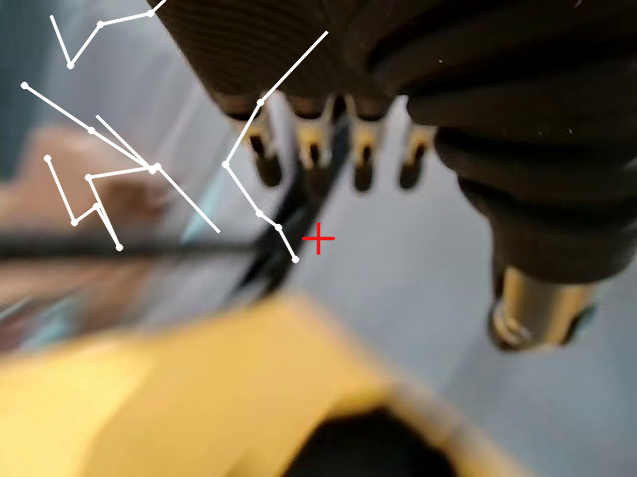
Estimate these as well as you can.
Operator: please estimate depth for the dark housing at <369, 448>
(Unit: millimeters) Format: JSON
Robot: {"estimate_mm": 213}
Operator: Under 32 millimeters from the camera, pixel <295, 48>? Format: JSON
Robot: {"estimate": false}
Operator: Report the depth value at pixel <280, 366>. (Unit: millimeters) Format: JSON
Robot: {"estimate_mm": 233}
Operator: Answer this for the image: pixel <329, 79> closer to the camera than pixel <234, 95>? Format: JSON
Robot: {"estimate": true}
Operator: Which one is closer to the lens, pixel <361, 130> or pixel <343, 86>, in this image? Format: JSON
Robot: {"estimate": "pixel <343, 86>"}
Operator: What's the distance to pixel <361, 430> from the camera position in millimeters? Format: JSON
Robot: {"estimate_mm": 220}
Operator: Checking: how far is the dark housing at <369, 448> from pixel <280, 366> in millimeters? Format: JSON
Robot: {"estimate_mm": 84}
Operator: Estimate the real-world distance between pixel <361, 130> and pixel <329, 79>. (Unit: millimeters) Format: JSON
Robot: {"estimate_mm": 83}
